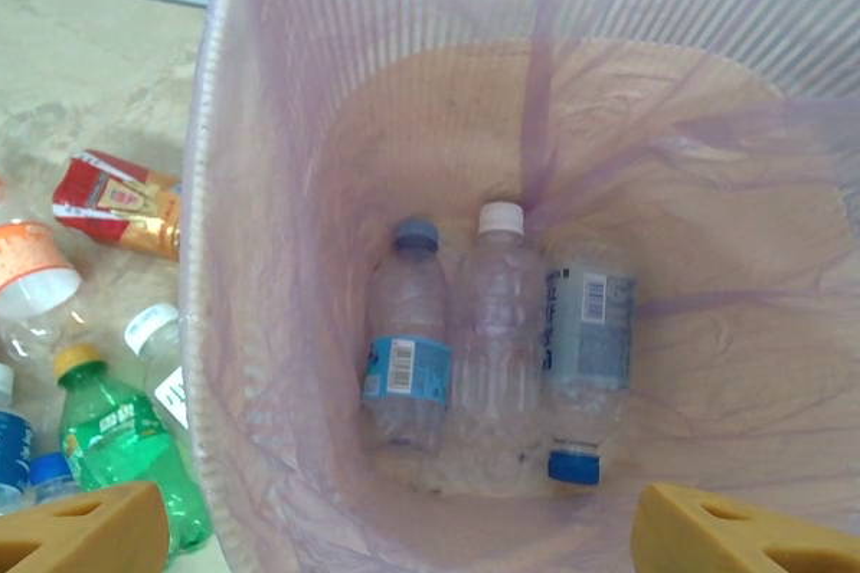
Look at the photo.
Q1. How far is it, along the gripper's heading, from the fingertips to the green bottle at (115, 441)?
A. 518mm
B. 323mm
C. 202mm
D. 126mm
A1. C

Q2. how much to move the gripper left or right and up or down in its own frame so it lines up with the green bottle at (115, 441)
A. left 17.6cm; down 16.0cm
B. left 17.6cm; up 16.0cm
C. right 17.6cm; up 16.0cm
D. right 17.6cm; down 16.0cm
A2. A

